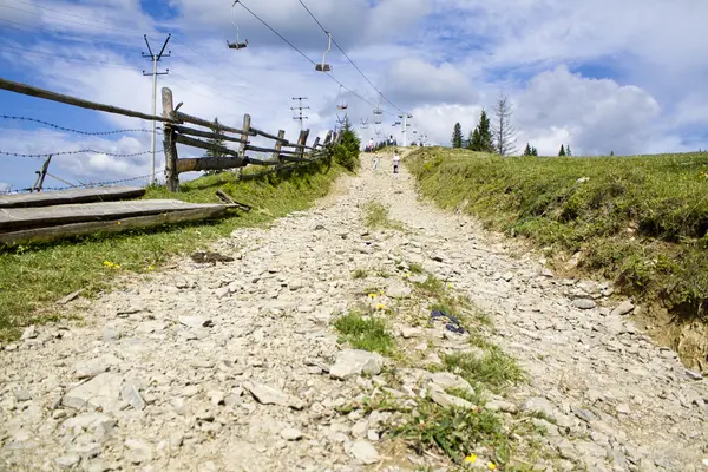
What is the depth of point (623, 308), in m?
6.283
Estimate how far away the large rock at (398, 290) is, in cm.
549.6
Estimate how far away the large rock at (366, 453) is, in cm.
267.4
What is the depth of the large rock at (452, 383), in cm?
352.1
